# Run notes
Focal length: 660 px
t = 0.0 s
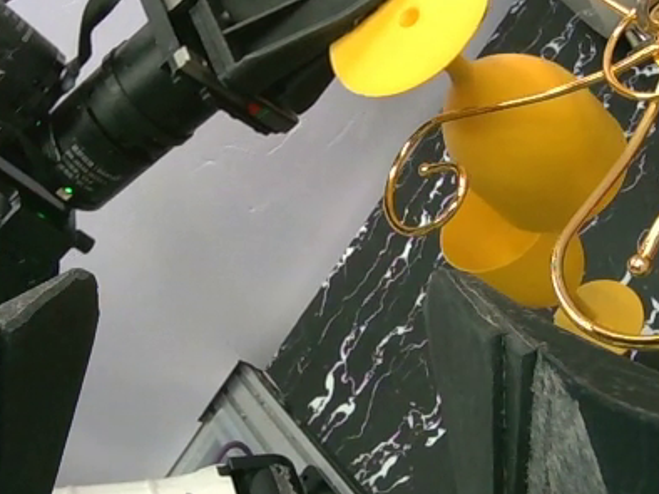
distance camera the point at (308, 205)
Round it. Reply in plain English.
Its depth is about 83 cm.
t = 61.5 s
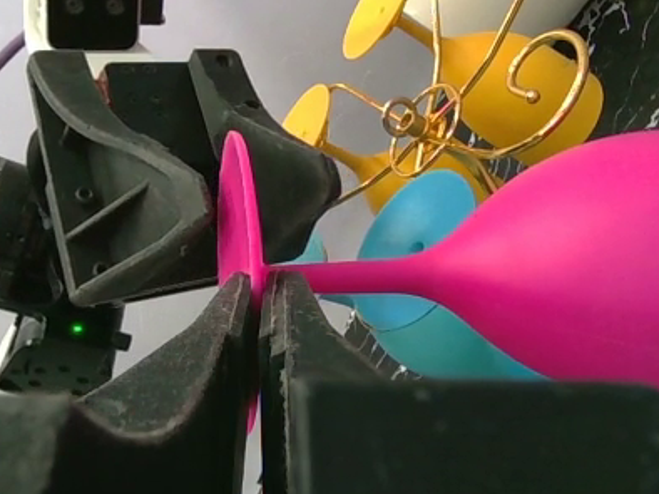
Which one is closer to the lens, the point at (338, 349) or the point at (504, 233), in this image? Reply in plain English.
The point at (338, 349) is the nearer one.
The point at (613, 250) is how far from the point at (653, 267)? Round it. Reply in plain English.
About 1 cm apart.
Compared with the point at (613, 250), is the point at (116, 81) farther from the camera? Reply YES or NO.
YES
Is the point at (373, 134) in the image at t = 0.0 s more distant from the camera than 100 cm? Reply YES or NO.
NO
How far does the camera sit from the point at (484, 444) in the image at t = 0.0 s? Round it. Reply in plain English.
Depth: 11 cm.
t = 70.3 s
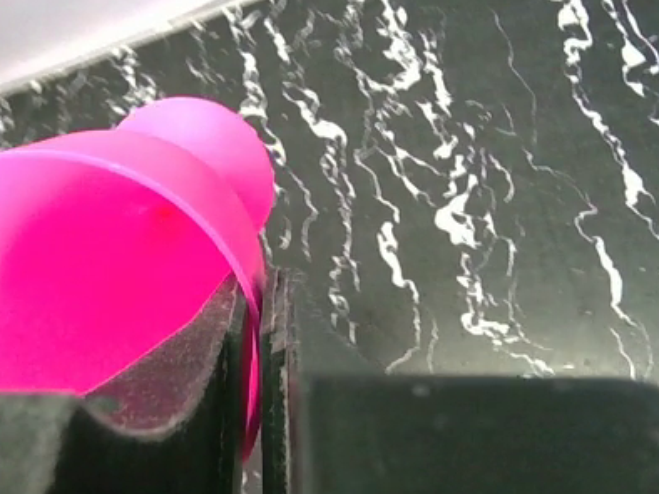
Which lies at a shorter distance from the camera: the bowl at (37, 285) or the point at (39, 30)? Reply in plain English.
The bowl at (37, 285) sits closer.
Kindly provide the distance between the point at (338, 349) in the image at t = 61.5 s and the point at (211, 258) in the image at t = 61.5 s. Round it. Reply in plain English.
approx 16 cm
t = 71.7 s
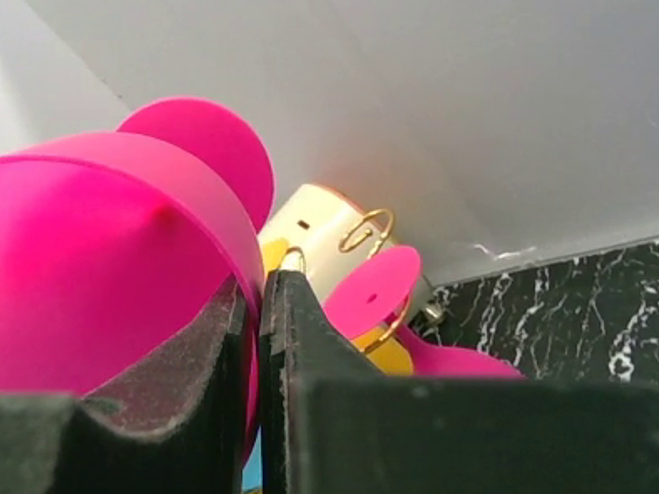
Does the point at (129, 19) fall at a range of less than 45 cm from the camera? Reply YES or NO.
NO
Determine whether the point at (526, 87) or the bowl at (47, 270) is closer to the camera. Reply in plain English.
Should be the bowl at (47, 270).
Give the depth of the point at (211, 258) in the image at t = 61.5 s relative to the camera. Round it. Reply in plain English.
Close to 25 cm.
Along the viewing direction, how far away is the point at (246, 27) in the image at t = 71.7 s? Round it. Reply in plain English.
I'd estimate 85 cm.
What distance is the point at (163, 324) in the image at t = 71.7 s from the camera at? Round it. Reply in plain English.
Approximately 20 cm.
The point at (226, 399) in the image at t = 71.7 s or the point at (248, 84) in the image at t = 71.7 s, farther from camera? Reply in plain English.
The point at (248, 84) in the image at t = 71.7 s.
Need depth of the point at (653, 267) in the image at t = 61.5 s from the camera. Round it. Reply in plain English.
Estimated at 15 cm.
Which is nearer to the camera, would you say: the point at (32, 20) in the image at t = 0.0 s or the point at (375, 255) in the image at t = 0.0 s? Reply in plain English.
Closer: the point at (32, 20) in the image at t = 0.0 s
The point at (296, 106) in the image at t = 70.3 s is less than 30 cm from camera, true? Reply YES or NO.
NO
